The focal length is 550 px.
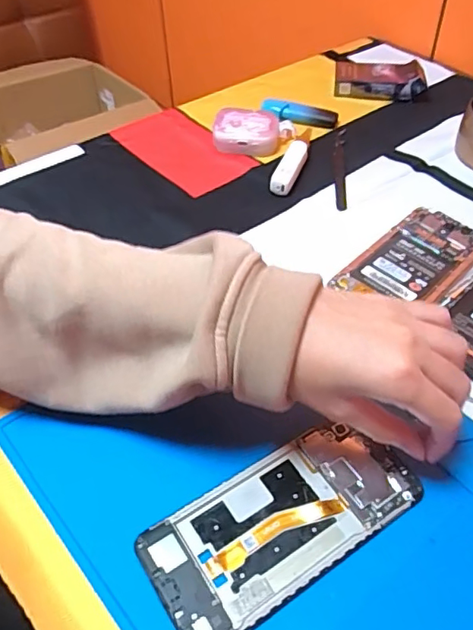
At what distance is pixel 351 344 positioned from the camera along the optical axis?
254 millimetres

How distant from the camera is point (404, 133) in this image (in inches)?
23.07

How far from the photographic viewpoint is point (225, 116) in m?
0.558

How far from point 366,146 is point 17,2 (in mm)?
963

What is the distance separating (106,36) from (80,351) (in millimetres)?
1637

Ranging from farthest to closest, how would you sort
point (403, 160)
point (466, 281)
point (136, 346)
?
point (403, 160)
point (466, 281)
point (136, 346)

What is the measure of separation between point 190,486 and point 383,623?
123 mm

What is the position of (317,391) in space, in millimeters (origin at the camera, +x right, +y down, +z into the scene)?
(40, 38, 264)

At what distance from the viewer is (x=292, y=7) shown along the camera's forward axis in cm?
154.2

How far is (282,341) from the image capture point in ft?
0.847

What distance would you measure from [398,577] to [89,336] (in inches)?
8.08

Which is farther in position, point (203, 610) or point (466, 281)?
point (466, 281)

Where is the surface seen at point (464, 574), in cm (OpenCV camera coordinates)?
(12.0, 13.7, 27.3)

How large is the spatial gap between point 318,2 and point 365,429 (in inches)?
61.47

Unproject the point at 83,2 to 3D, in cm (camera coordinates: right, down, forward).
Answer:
(-32.3, -66.5, 121.8)

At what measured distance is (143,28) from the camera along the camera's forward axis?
5.560 feet

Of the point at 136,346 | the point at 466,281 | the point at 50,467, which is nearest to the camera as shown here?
the point at 136,346

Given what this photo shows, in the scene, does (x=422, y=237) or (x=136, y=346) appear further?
(x=422, y=237)

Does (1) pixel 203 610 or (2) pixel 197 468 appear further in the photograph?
(2) pixel 197 468

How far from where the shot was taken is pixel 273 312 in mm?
259

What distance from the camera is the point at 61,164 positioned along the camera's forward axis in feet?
1.822

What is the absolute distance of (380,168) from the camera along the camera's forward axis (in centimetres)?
53.9

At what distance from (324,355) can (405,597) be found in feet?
0.438
